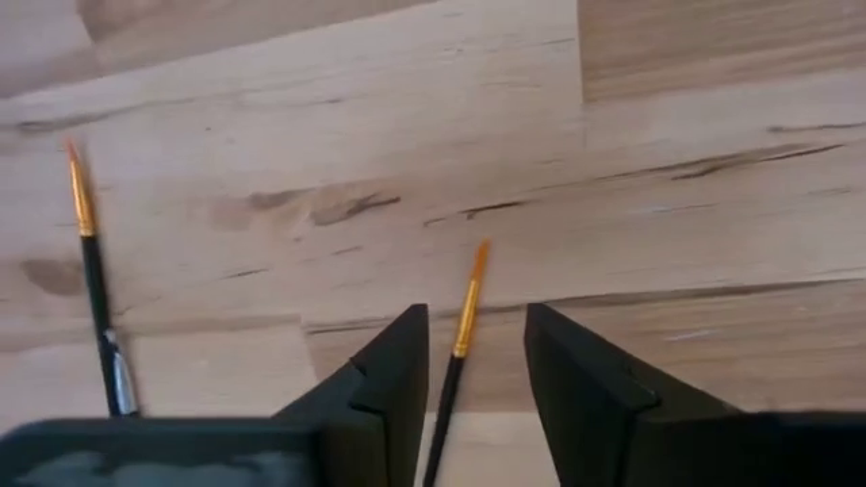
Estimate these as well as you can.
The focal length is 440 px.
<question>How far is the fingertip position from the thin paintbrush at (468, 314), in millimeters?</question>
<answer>approx 32 millimeters</answer>
